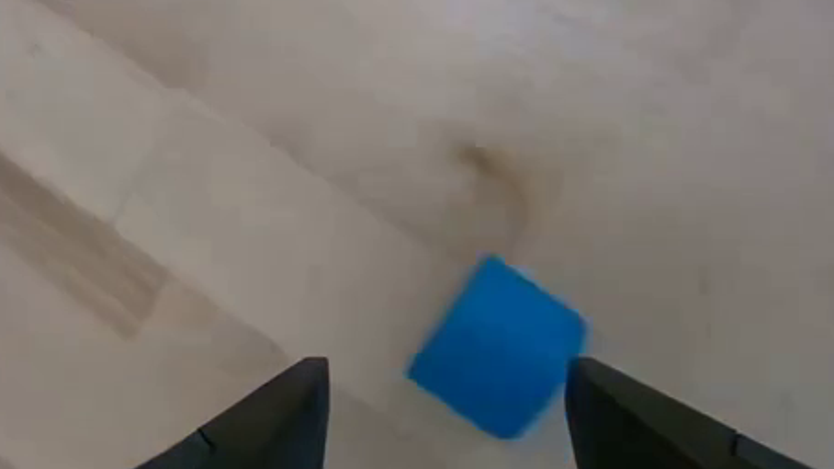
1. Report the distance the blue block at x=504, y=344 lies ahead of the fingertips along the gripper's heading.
approx. 3 cm
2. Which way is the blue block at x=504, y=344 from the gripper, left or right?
right
